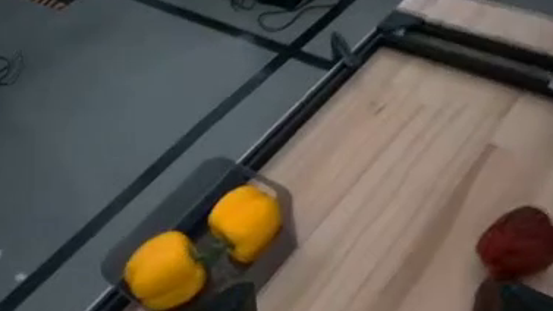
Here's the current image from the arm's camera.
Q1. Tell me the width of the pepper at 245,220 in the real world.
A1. From the image, the width of the pepper at 245,220 is estimated at 7.6 cm.

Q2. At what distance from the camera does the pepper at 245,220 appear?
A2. The pepper at 245,220 is at a depth of 53.1 cm.

